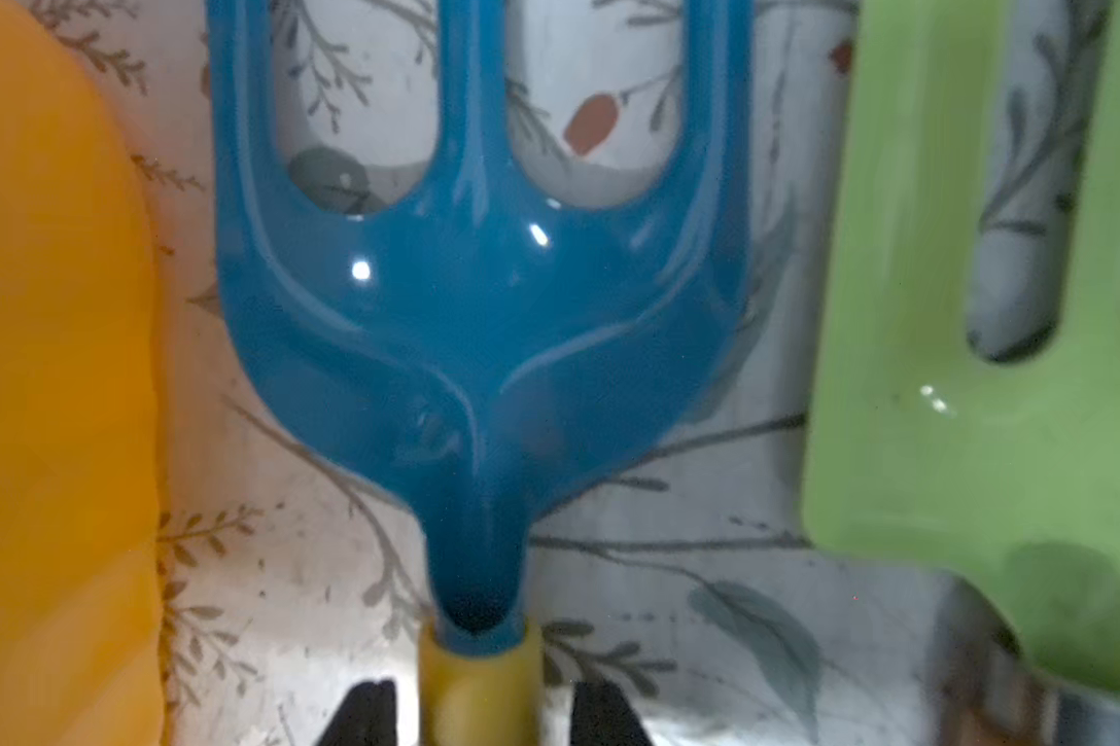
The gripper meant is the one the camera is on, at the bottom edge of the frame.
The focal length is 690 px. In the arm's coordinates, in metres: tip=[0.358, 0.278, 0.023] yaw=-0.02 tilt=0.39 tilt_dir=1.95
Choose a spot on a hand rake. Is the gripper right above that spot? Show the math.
Hand rake: pixel (480, 363)
Going straight down, the gripper lands at: (497, 721)
Error right in the image: about -0.003 m
Error up in the image: about 0.046 m
Image right, in the arm's axes = (cos(yaw), sin(yaw)) = (cos(-0.02), sin(-0.02)) = (1.000, -0.020)
Image up, in the arm's axes = (-sin(yaw), cos(yaw)) = (0.020, 1.000)
Move = error right * image right + error up * image up = -0.003 * (1.000, -0.020) + 0.046 * (0.020, 1.000) = (-0.002, 0.046) m
Goal = tip + move = (0.358, 0.278) + (-0.002, 0.046) = (0.356, 0.324) m
Length of the move = sqrt((-0.002)^2 + 0.046^2) = 0.046 m
Lined up (within 0.02 m)? 0.046 >= 0.02, so no
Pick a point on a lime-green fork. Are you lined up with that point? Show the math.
Lime-green fork: pixel (1117, 412)
Going straight down, the gripper lands at: (497, 721)
Error right in the image: about 0.077 m
Error up in the image: about 0.042 m
Image right, in the arm's axes = (cos(yaw), sin(yaw)) = (cos(-0.02), sin(-0.02)) = (1.000, -0.020)
Image up, in the arm's axes = (-sin(yaw), cos(yaw)) = (0.020, 1.000)
Move = error right * image right + error up * image up = 0.077 * (1.000, -0.020) + 0.042 * (0.020, 1.000) = (0.078, 0.040) m
Goal = tip + move = (0.358, 0.278) + (0.078, 0.040) = (0.436, 0.318) m
Length of the move = sqrt(0.078^2 + 0.040^2) = 0.088 m
Lined up (within 0.02 m)? 0.088 >= 0.02, so no
